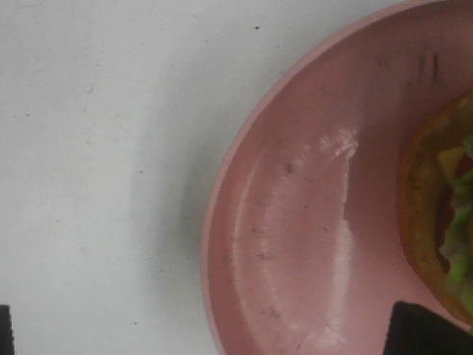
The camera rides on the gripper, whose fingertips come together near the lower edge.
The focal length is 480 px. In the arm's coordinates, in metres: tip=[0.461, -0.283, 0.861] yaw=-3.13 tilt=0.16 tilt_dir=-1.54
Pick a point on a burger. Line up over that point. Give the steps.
Burger: at (470, 209)
Going straight down, the gripper lands at: (194, 232)
Offset right in the picture ≈ 0.090 m
Offset up in the picture ≈ 0.024 m
Picture right, in the arm's axes = (cos(yaw), sin(yaw)) = (cos(-3.13), sin(-3.13)) = (-1.000, -0.012)
Picture up, in the arm's axes = (-sin(yaw), cos(yaw)) = (0.012, -1.000)
Move = offset right × picture right + offset up × picture up = 0.090 × (-1.000, -0.012) + 0.024 × (0.012, -1.000) = (-0.090, -0.025) m
New position = tip + move = (0.461, -0.283) + (-0.090, -0.025) = (0.371, -0.308) m
Length of the move = √((-0.090)² + (-0.025)²) = 0.093 m
Already lined up (within 0.02 m)? 0.093 ≥ 0.02, so no
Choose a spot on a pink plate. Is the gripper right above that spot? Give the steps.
Pink plate: at (295, 251)
Going straight down, the gripper lands at: (194, 232)
Offset right in the picture ≈ 0.047 m
Offset up in the picture ≈ -0.009 m
Picture right, in the arm's axes = (cos(yaw), sin(yaw)) = (cos(-3.13), sin(-3.13)) = (-1.000, -0.012)
Picture up, in the arm's axes = (-sin(yaw), cos(yaw)) = (0.012, -1.000)
Move = offset right × picture right + offset up × picture up = 0.047 × (-1.000, -0.012) + (-0.009) × (0.012, -1.000) = (-0.047, 0.008) m
New position = tip + move = (0.461, -0.283) + (-0.047, 0.008) = (0.414, -0.275) m
Length of the move = √((-0.047)² + 0.008²) = 0.048 m
Lined up (within 0.02 m)? 0.048 ≥ 0.02, so no
